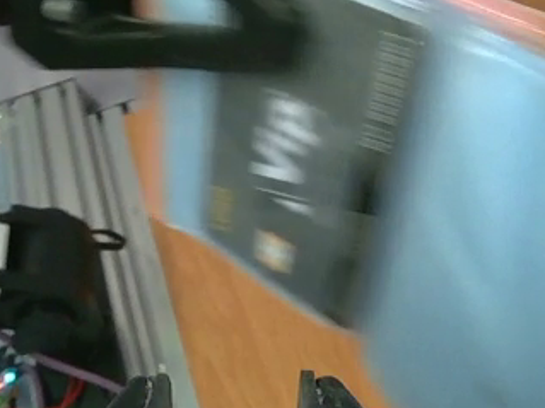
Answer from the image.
am i right that the point at (x=375, y=333) is further from camera than the point at (x=359, y=111)
yes

From where this photo was taken, how far away is the point at (x=424, y=169), in meters?
0.142 metres

Estimate the distance from the camera to the point at (x=55, y=198). (in meters)
0.654 metres

the depth at the point at (x=434, y=84), in meters?
0.133 metres

distance camera the point at (x=298, y=277)
(in meters)
0.181 metres

depth from camera for the point at (x=414, y=359)
(in meters)
0.160 metres

Length of the straight line joining the point at (x=55, y=198) and the point at (x=434, y=84), in meters?
0.577 metres

